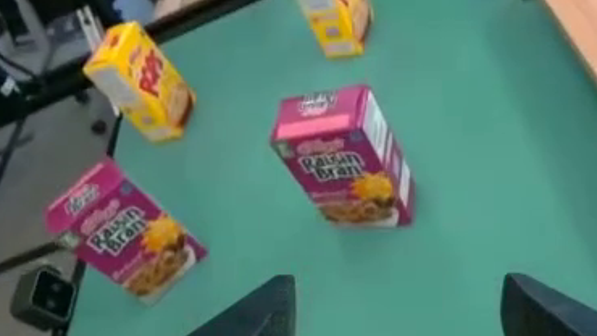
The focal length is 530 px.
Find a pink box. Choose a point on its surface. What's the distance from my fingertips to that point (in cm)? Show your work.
Where the fingertips would meet: at (418, 308), depth ≈ 10.9 cm
Pink box: at (346, 155), depth ≈ 36.6 cm
Forward = object depth - fingertip depth = 36.6 - 10.9 = 25.7 cm
Right of the fingertips ≈ -2.5 cm
Down from the fingertips ≈ -6.2 cm
Straight-line distance = √(forward² + right² + down²) = √(25.7² + (-2.5)² + (-6.2)²) = 26.6 cm
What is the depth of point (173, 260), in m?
0.475
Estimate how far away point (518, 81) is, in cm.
45.0
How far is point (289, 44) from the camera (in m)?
0.622
